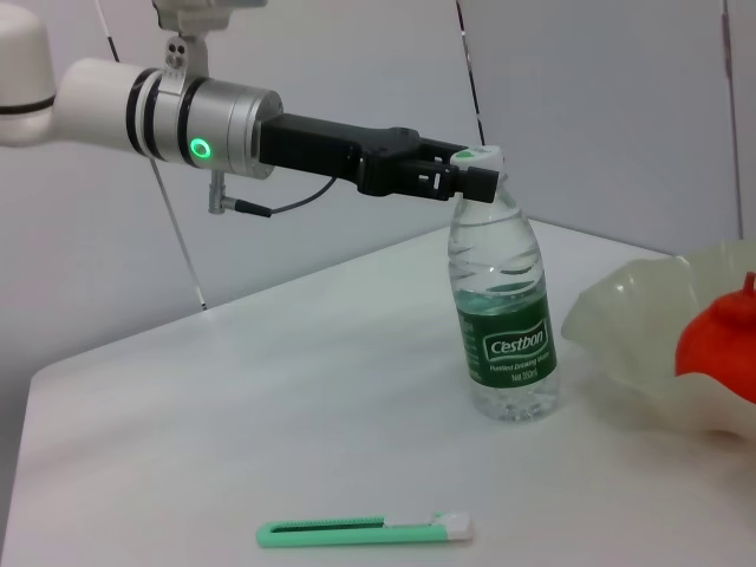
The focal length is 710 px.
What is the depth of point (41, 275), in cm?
79.5
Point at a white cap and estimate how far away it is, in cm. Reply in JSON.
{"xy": [481, 156], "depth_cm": 42.2}
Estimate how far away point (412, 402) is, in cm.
53.4
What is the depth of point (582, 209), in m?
0.796
